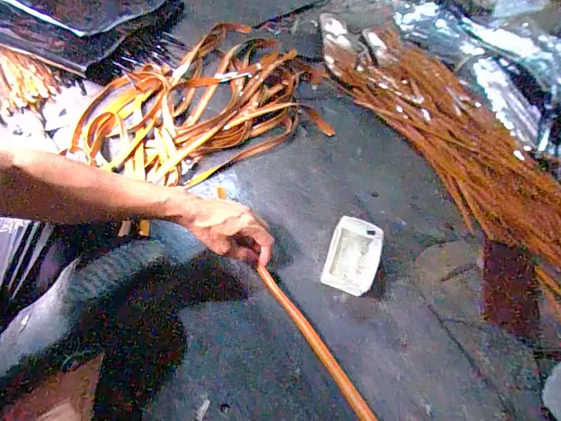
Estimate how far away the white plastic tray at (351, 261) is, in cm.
53.6
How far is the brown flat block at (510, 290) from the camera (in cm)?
56.8
